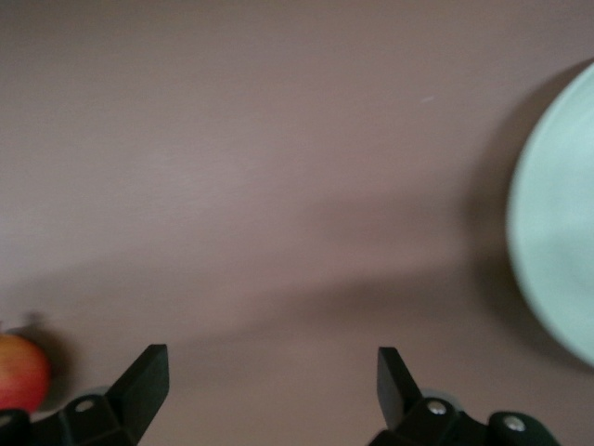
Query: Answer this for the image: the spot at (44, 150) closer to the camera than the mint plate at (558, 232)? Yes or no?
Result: No.
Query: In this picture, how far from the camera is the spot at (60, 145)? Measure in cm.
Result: Estimated at 27.5cm.
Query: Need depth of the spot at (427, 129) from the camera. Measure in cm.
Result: About 24.6cm from the camera.
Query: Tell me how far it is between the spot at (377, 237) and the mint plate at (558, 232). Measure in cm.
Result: 11.8cm
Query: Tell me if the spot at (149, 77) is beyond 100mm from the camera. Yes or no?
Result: Yes.
